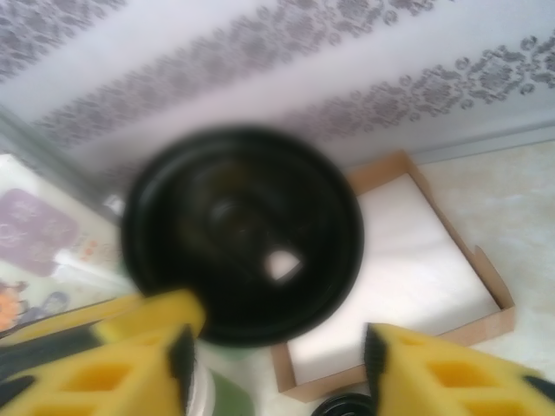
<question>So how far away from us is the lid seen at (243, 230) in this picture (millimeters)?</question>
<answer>148</answer>
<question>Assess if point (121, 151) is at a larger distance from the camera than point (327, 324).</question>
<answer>Yes</answer>
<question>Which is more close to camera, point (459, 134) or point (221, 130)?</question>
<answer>point (221, 130)</answer>
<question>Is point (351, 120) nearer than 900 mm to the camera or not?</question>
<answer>Yes</answer>
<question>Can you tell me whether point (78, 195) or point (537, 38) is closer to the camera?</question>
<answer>point (537, 38)</answer>
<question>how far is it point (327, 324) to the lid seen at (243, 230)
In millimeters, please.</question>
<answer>243</answer>
